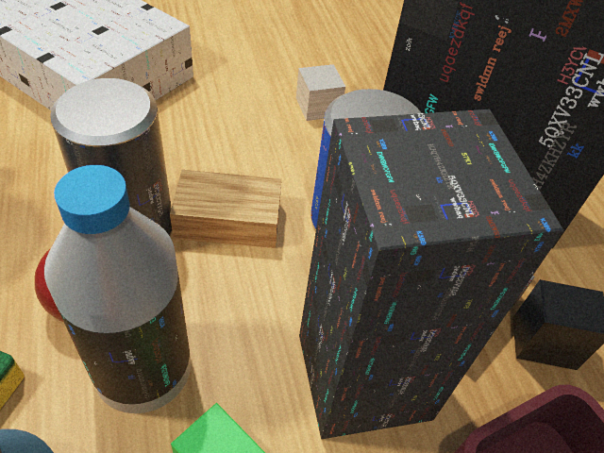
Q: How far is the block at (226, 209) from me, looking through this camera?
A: Around 440 mm.
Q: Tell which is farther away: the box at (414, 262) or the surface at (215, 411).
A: The surface at (215, 411), I'd say.
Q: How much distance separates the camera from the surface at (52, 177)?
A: I'd estimate 486 mm.
